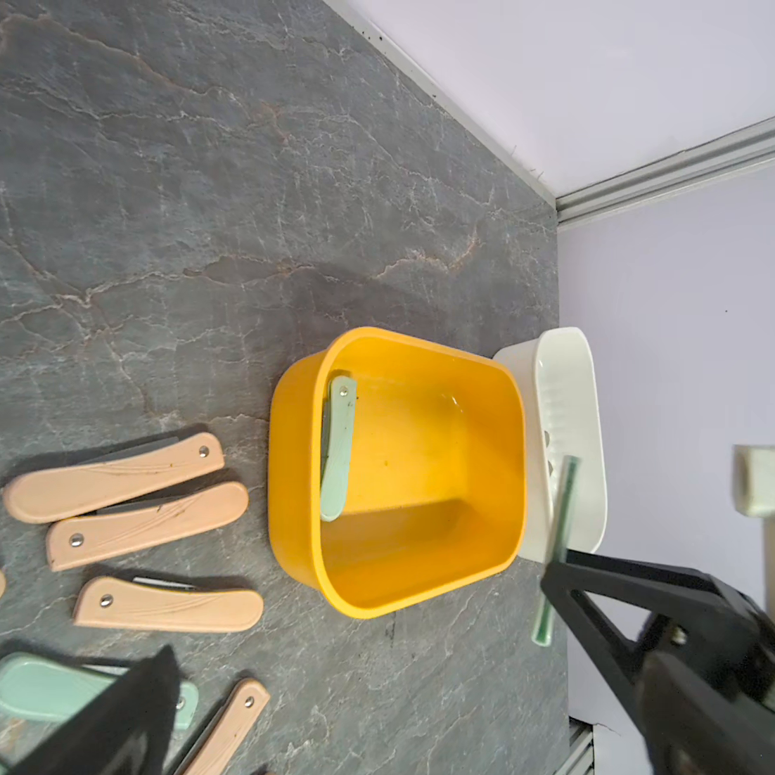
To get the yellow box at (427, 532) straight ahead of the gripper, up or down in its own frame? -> Down.
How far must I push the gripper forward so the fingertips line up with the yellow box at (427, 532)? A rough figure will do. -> Approx. 26 cm.
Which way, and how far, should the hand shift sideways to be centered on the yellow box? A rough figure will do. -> Right 3 cm.
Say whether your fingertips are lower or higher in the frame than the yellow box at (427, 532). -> Lower.
